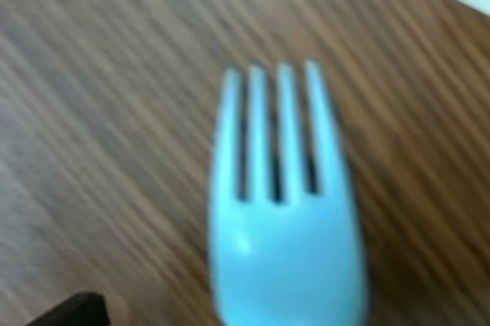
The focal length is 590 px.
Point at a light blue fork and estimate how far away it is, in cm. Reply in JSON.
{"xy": [287, 259], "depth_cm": 10.3}
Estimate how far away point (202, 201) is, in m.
0.111
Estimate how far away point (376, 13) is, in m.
0.109
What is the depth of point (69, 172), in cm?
11.2
